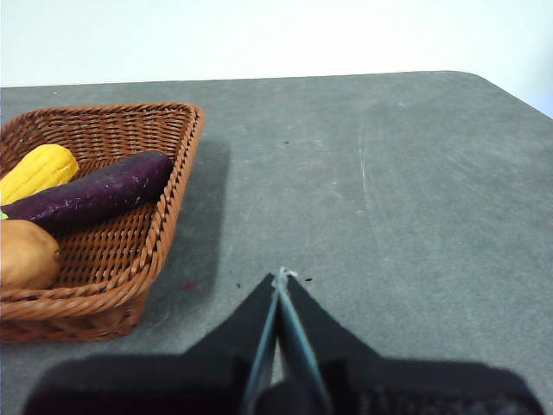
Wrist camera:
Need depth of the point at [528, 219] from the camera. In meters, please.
about 0.355 m

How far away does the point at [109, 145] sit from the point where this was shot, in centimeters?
about 42.5 cm

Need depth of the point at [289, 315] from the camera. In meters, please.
about 0.104 m

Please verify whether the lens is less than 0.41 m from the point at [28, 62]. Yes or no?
no

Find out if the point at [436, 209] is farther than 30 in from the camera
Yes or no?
no

